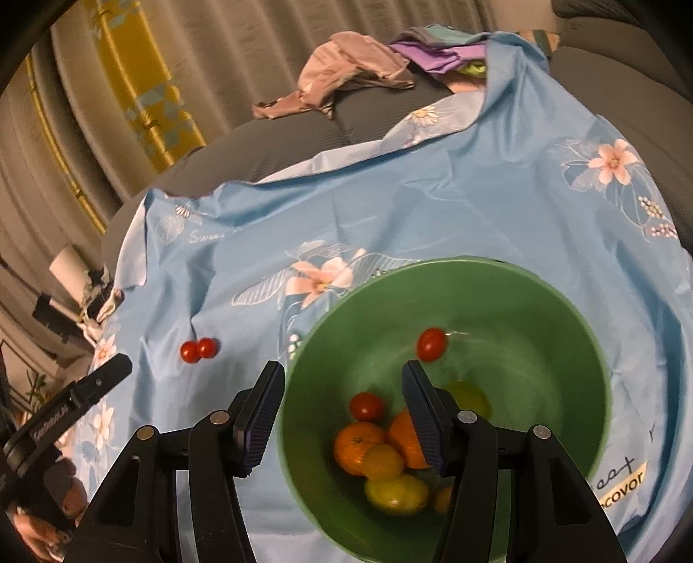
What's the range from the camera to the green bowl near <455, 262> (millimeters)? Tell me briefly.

The green bowl near <455, 262> appears at a camera distance of 187 millimeters.

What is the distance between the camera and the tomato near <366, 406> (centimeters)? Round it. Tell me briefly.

The tomato near <366, 406> has a depth from the camera of 19 centimeters.

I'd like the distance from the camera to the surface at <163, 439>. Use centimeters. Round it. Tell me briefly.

In camera coordinates, the surface at <163, 439> has a depth of 6 centimeters.

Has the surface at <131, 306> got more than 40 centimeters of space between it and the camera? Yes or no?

yes

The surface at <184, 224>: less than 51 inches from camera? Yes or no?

yes

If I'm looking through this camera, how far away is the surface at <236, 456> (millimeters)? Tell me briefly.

From the viewpoint of this photo, the surface at <236, 456> is 63 millimeters away.

